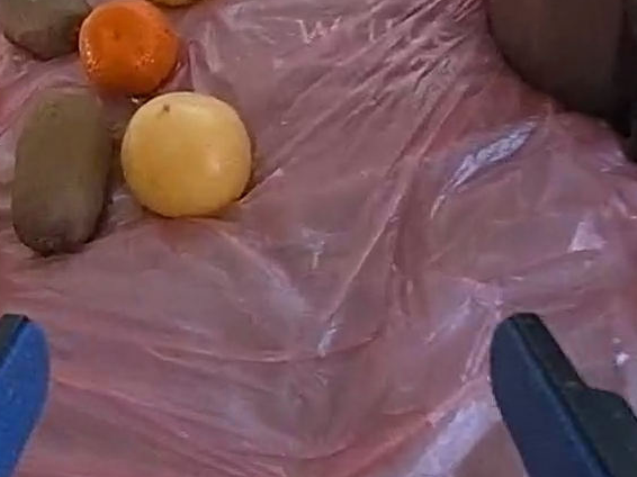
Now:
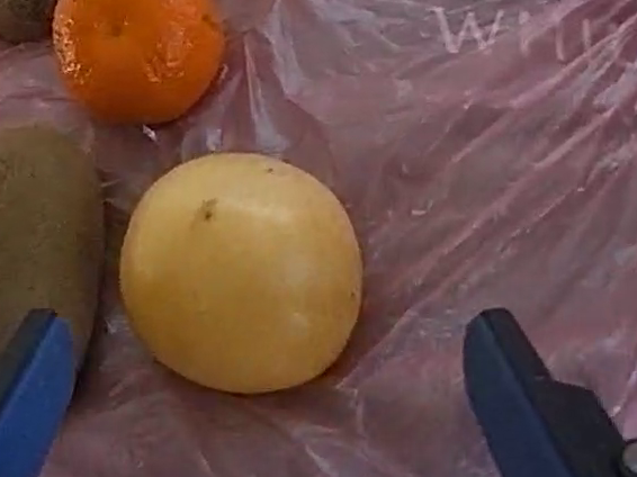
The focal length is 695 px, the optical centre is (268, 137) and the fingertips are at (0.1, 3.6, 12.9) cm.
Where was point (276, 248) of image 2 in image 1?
[205, 132]
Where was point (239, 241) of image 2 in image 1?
[184, 126]
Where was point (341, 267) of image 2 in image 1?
[240, 142]
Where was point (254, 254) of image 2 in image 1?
[193, 135]
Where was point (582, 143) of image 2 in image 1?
[376, 80]
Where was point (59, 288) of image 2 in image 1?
[87, 171]
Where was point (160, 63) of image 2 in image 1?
[141, 54]
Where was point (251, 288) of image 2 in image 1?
[192, 151]
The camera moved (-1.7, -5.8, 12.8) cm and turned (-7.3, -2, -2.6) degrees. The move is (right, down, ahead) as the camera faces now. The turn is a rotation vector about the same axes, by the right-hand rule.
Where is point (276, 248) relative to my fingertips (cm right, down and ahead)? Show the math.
In image 1: (205, 132)
Lens distortion: small
With the camera's turn undone = (205, 132) rotated by (7.3, 2, 2.6) degrees = (231, 41)
Parallax in y = 41 − 248 = -207 px
Pixels from centre = 41 − 137 = -96 px
Depth = (focal length × move down − pixels from centre × move ahead) ÷ parallax = (695 × (-5.8) − (-96) × 12.8) ÷ (-207) = (-4031 − (-1228.8)) ÷ (-207) = -2802.2 ÷ (-207) = 13.5 cm
Right of the camera = (x − centre x) × depth ÷ focal length = (276 − 268) × 13.5 ÷ 695 = 0.2 cm
Down from the camera = (y − centre y) × depth ÷ focal length = (248 − 137) × 13.5 ÷ 695 = 2.2 cm
From the fingertips = (right, down, depth) − fingertips = (0.2, 2.2, 13.5) − (0.1, 3.6, 12.9) = (0.1, -1.4, 0.6) cm
Between the fingers? maybe
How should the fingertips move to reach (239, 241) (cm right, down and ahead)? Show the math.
In image 1: (184, 126)
Lens distortion: small
With the camera's turn undone = (184, 126) rotated by (7.3, 2, 2.6) degrees = (210, 34)
Parallax in y = 34 − 241 = -207 px
Pixels from centre = 34 − 137 = -103 px
Depth = (focal length × move down − pixels from centre × move ahead) ÷ parallax = (695 × (-5.8) − (-103) × 12.8) ÷ (-207) = (-4031 − (-1318.4)) ÷ (-207) = -2712.6 ÷ (-207) = 13.1 cm
Right of the camera = (x − centre x) × depth ÷ focal length = (239 − 268) × 13.1 ÷ 695 = -0.5 cm
Down from the camera = (y − centre y) × depth ÷ focal length = (241 − 137) × 13.1 ÷ 695 = 2.0 cm
From the fingertips = (right, down, depth) − fingertips = (-0.5, 2.0, 13.1) − (0.1, 3.6, 12.9) = (-0.6, -1.6, 0.2) cm
Between the fingers? maybe
